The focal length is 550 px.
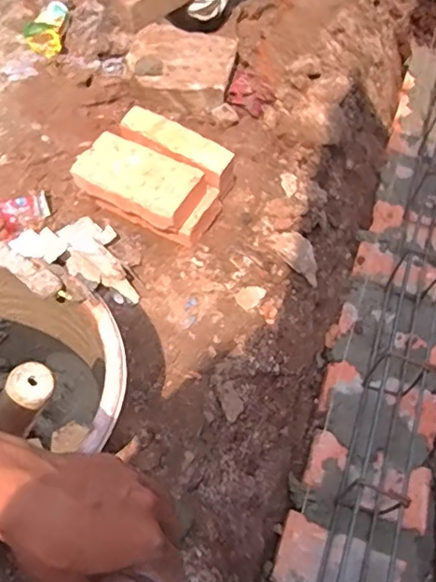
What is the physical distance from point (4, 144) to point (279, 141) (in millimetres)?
474

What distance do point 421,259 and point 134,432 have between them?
25.38 inches

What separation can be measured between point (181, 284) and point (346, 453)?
358mm

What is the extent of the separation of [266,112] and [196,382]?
50.4 cm

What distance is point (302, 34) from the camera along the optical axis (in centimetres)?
114.9

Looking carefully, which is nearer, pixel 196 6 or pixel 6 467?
pixel 6 467

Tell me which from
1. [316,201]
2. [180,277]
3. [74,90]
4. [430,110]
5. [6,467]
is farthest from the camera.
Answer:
[430,110]

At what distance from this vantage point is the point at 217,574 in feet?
2.07

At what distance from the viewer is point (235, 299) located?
809mm

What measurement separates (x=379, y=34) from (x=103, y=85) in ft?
2.18

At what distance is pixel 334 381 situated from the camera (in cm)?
90.1

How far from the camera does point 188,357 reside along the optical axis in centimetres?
75.6

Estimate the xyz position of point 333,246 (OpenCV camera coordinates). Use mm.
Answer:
(212, -81, 1001)

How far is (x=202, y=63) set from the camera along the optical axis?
3.204 ft

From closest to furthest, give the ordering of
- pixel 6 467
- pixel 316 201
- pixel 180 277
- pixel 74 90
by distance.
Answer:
pixel 6 467, pixel 180 277, pixel 316 201, pixel 74 90

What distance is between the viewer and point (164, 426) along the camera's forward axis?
0.69m

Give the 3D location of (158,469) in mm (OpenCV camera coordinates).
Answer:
(-70, 210, 652)

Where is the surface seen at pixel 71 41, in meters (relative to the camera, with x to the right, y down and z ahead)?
(-0.283, -0.481, 1.050)

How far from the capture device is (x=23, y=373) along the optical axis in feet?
1.31

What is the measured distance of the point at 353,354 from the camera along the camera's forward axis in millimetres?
951

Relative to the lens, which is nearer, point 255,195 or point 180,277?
point 180,277

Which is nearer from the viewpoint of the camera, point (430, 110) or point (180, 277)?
point (180, 277)

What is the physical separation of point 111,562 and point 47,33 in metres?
0.96
